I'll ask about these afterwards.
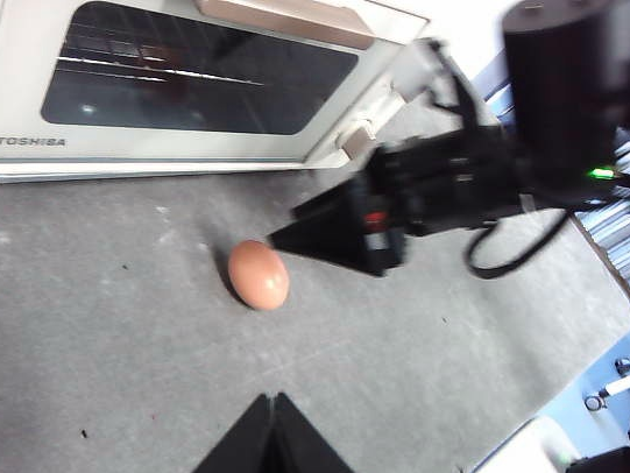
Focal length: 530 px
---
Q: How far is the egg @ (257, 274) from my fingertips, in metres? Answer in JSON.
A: {"answer_m": 0.283}
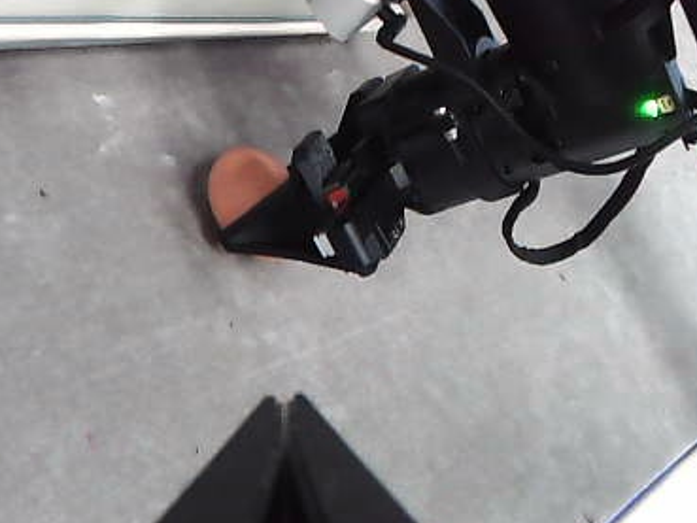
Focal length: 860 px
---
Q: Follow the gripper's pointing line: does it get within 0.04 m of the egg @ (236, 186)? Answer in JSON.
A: {"answer": false}
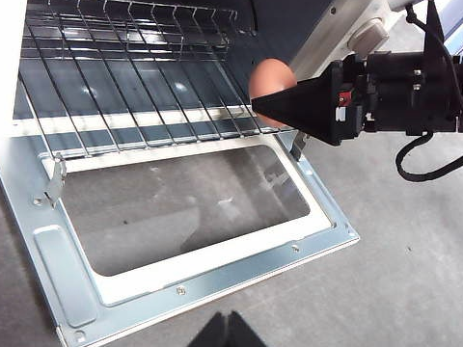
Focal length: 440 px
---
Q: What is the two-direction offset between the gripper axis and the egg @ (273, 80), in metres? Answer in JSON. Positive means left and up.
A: {"left_m": -0.040, "up_m": 0.050}
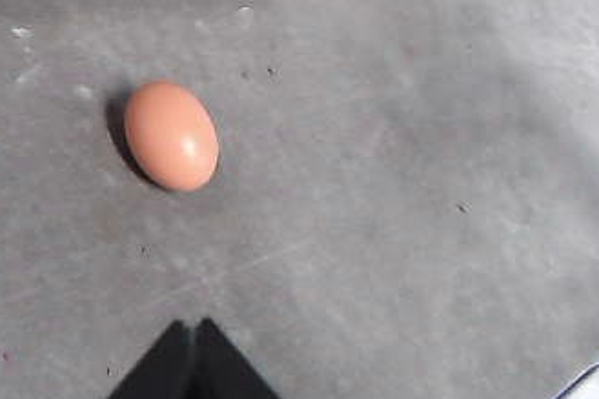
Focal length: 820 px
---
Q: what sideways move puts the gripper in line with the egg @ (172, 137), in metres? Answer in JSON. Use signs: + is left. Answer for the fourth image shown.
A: {"left_m": 0.012}
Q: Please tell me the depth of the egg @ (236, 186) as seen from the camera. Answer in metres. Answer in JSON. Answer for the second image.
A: {"answer_m": 0.407}
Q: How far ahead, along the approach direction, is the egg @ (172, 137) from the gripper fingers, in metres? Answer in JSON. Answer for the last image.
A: {"answer_m": 0.275}
